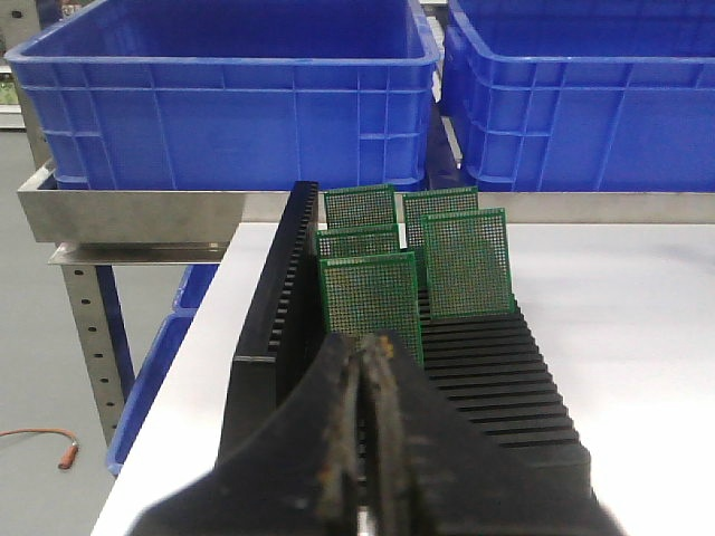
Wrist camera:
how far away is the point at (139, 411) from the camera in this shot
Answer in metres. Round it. The depth is 0.87 m.
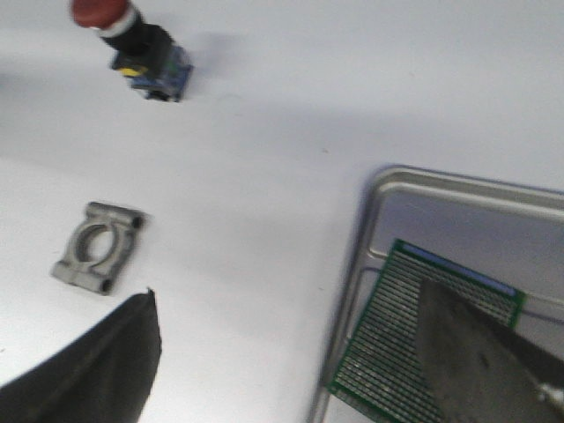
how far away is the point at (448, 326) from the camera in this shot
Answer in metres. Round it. The depth is 0.10 m.
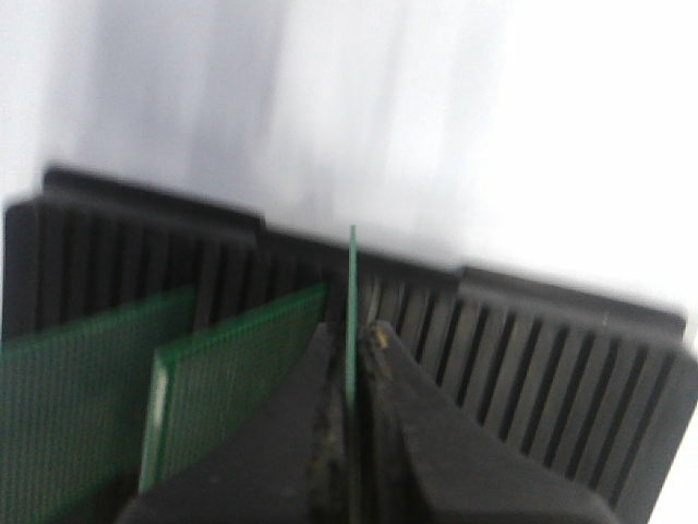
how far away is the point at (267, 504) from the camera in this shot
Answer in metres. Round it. The depth is 0.05 m.
